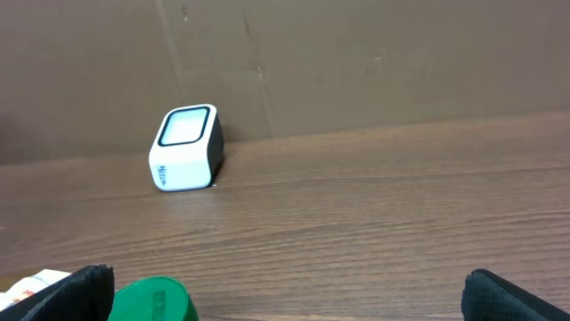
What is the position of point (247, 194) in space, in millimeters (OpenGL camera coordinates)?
(-50, -45, -497)

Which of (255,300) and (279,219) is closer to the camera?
(255,300)

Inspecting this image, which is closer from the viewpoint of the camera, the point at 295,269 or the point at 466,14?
the point at 295,269

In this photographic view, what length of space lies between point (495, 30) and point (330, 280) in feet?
1.392

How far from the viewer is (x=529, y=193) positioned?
39.1 centimetres

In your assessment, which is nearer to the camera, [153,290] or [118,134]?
[153,290]

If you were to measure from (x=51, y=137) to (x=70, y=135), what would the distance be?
0.050m

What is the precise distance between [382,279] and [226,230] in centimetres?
18.9

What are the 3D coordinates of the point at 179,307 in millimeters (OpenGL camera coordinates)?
(-65, -91, -229)

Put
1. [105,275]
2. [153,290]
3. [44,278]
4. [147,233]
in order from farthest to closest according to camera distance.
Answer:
[147,233], [44,278], [153,290], [105,275]

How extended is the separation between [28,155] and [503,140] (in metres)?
0.907

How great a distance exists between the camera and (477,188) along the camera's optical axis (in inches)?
16.29

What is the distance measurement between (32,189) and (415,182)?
63.4 centimetres

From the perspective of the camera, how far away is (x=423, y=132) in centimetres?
56.2

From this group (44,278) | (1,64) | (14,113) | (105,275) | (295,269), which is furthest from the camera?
(14,113)

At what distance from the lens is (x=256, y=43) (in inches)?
22.86

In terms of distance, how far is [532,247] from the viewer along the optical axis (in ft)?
1.064

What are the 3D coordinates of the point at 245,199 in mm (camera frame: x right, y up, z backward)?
(-52, -51, -490)

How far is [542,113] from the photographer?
54.4cm

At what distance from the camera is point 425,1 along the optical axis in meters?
0.507

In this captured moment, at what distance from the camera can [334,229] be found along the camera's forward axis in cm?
39.8

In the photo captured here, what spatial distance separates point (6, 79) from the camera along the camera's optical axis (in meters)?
0.714

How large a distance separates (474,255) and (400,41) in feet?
1.102
